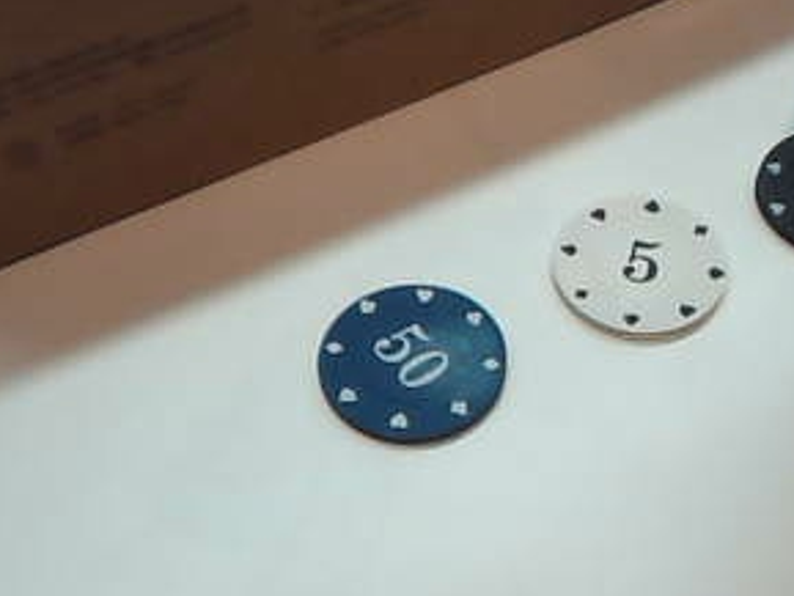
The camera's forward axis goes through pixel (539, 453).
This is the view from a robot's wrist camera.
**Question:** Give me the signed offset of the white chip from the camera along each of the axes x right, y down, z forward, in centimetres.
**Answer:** (2.2, -4.0, 26.8)

